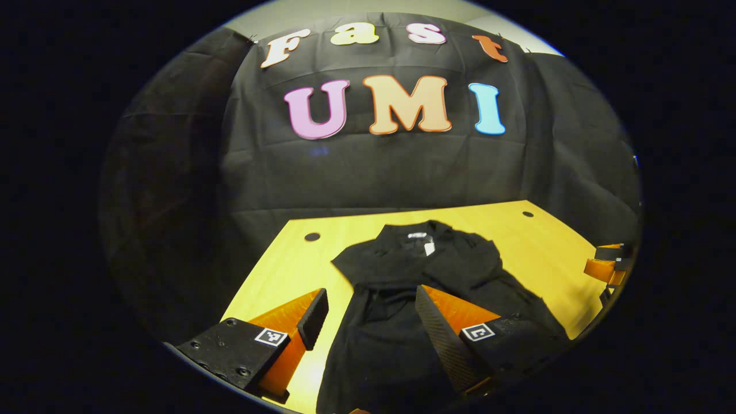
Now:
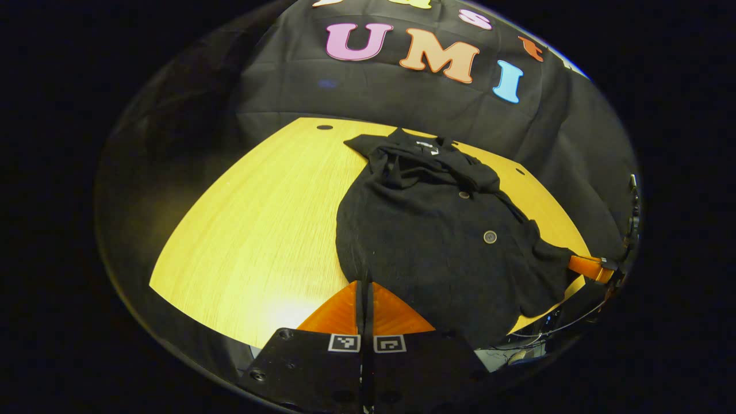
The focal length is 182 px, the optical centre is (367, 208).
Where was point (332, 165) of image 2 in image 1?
hidden
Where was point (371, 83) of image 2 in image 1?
[349, 165]
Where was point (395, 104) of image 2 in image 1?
[381, 183]
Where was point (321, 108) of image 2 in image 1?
[309, 201]
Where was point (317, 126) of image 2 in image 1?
[305, 237]
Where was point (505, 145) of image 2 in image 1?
[506, 187]
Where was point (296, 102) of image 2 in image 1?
[283, 197]
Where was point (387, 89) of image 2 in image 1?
[367, 168]
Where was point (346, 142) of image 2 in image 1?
[333, 262]
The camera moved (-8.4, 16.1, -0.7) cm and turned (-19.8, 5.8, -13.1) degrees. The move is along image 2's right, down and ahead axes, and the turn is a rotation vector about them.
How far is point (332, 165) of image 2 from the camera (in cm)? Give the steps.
In image 1: hidden, so can't triangulate
Estimated depth ~ 34.2 cm
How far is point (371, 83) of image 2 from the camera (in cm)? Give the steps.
In image 1: (349, 165)
Lens distortion: too large to triangulate
Estimated depth ~ 61.1 cm
